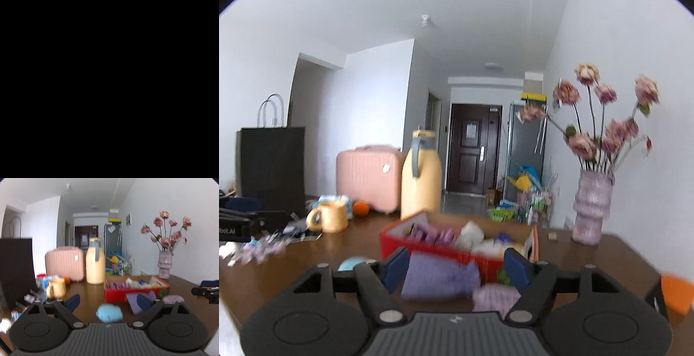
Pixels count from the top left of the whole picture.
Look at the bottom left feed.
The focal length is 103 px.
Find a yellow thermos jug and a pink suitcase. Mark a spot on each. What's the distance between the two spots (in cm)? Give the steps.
Yellow thermos jug: at (95, 263), depth ≈ 67.5 cm
Pink suitcase: at (64, 263), depth ≈ 68.4 cm
Difference across the image ≈ 23.0 cm
Depth difference = 68.4 − 67.5 = 0.9 cm
Distance = √(difference across the image² + depth difference²) = √(23.0² + 0.9²) = 23.0 cm
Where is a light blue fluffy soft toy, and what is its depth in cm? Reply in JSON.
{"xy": [109, 313], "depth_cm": 31.9}
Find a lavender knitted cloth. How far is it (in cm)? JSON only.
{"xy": [133, 302], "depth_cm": 38.3}
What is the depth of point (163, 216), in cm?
61.0
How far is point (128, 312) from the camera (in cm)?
37.0
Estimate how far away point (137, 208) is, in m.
1.776
